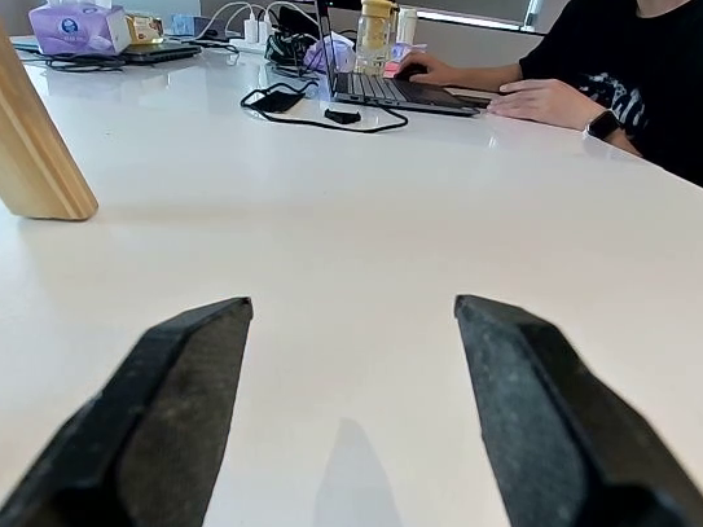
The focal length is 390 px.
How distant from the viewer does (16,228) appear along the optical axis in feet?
0.648

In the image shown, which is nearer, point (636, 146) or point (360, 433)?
point (360, 433)

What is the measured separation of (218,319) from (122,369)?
2.1 cm

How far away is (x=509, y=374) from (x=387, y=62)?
988 millimetres

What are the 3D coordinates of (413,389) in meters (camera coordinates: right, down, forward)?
(0.022, 0.045, 0.138)

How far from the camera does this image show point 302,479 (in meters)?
0.106

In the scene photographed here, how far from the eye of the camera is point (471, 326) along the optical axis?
0.091 meters

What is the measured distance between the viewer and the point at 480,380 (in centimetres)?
8.5

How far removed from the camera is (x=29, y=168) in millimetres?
201

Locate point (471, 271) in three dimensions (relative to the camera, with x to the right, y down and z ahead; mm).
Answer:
(66, 4, 211)

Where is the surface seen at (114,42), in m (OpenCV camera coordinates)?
(-0.370, -0.346, 0.651)

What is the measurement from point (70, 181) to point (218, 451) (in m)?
0.193

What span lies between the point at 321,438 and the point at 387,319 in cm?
6.3

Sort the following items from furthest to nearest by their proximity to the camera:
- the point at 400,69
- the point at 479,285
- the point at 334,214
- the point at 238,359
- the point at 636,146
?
the point at 400,69 > the point at 636,146 > the point at 334,214 > the point at 479,285 > the point at 238,359

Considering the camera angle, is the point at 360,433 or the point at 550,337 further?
the point at 360,433

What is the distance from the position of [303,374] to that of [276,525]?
0.050 m

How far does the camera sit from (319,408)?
5.01 inches

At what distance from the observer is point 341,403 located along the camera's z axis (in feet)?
0.428

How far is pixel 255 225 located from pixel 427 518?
0.173 meters

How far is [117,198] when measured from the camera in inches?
9.38

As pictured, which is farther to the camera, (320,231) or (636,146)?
(636,146)

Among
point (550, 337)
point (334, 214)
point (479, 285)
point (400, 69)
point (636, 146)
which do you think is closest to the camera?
point (550, 337)

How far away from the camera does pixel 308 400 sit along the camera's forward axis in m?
0.129
